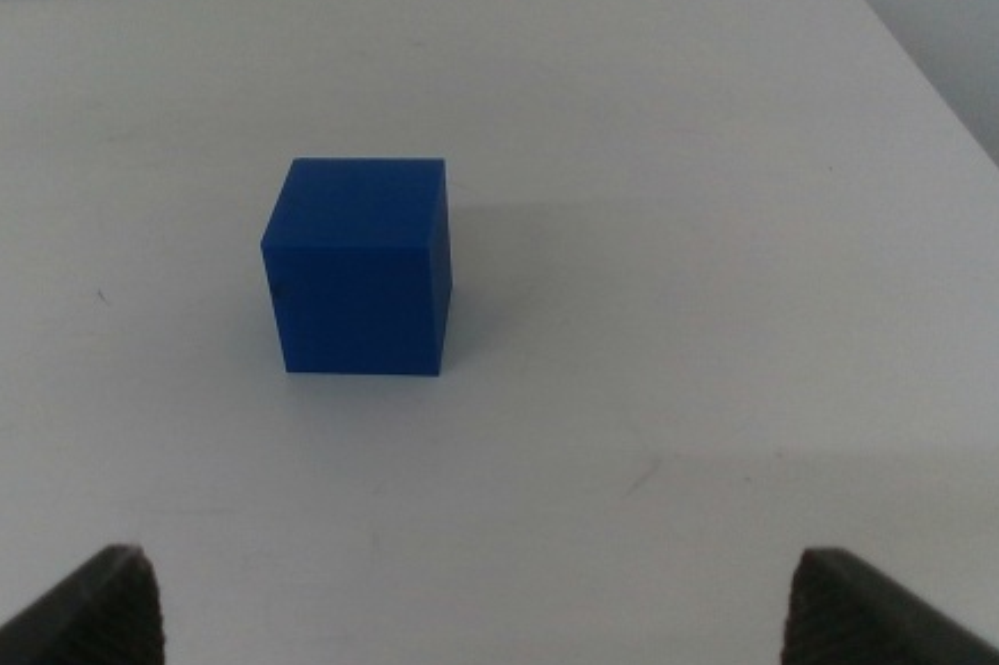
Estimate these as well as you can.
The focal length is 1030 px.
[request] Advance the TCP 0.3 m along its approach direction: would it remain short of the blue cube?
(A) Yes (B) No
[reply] B
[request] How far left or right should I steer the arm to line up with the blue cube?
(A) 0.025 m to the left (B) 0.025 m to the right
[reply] A
